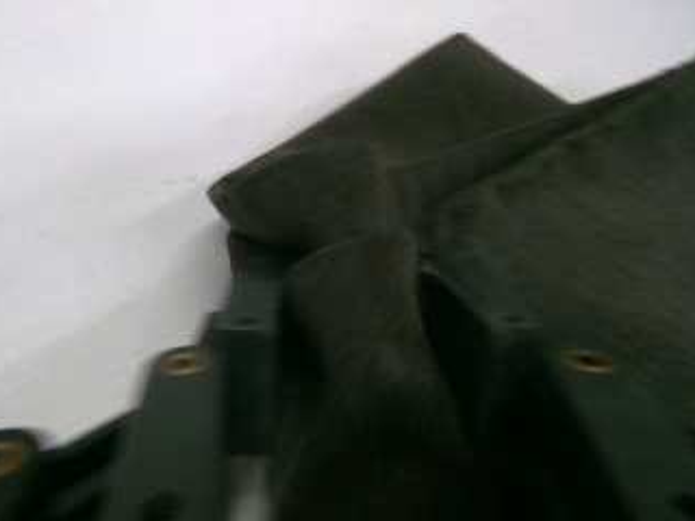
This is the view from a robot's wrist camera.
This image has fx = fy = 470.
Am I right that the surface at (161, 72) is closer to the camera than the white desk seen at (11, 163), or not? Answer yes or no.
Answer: no
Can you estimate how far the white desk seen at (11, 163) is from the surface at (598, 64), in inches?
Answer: About 10 inches, straight-line.
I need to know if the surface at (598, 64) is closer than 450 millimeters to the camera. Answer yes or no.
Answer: yes
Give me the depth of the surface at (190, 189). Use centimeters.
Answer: Approximately 13 centimeters.
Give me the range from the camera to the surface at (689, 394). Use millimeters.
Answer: Close to 111 millimeters.
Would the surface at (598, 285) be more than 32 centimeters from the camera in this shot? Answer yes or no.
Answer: no
